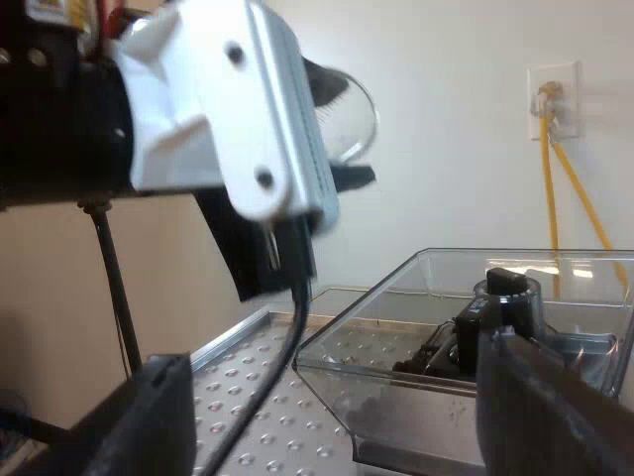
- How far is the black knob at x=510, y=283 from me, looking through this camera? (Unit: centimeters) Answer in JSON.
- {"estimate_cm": 32.2}
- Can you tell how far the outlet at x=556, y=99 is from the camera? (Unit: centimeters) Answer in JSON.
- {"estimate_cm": 101.2}
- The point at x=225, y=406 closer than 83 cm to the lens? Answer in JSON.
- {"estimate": true}
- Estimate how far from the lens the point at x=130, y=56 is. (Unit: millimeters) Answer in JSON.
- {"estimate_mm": 235}
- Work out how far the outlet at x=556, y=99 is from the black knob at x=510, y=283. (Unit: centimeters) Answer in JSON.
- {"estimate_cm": 79.2}
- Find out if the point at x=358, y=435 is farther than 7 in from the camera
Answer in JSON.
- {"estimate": true}
